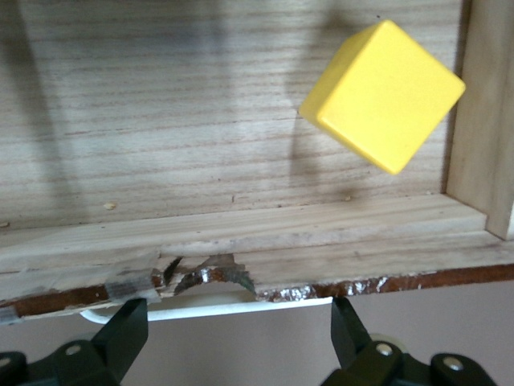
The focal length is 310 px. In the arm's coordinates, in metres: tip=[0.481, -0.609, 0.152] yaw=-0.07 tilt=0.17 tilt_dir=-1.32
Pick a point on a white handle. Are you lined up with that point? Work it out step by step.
White handle: pixel (225, 306)
Where the gripper would land: (240, 295)
Error right in the image ≈ -0.009 m
Error up in the image ≈ -0.008 m
Image right, in the arm's axes = (cos(yaw), sin(yaw)) = (cos(-0.07), sin(-0.07)) = (0.998, -0.070)
Image up, in the arm's axes = (-sin(yaw), cos(yaw)) = (0.070, 0.998)
Move = error right × image right + error up × image up = -0.009 × (0.998, -0.070) + (-0.008) × (0.070, 0.998) = (-0.010, -0.007) m
Goal = tip + move = (0.481, -0.609) + (-0.010, -0.007) = (0.471, -0.616) m
Distance to move = √((-0.010)² + (-0.007)²) = 0.012 m
Lined up (within 0.02 m)? 0.012 < 0.02, so yes
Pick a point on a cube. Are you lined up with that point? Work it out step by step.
Cube: pixel (384, 95)
Where the gripper would land: (240, 295)
Error right in the image ≈ 0.067 m
Error up in the image ≈ 0.108 m
Image right, in the arm's axes = (cos(yaw), sin(yaw)) = (cos(-0.07), sin(-0.07)) = (0.998, -0.070)
Image up, in the arm's axes = (-sin(yaw), cos(yaw)) = (0.070, 0.998)
Move = error right × image right + error up × image up = 0.067 × (0.998, -0.070) + 0.108 × (0.070, 0.998) = (0.074, 0.103) m
Goal = tip + move = (0.481, -0.609) + (0.074, 0.103) = (0.555, -0.506) m
Distance to move = √(0.074² + 0.103²) = 0.127 m
Lined up (within 0.02 m)? 0.127 ≥ 0.02, so no
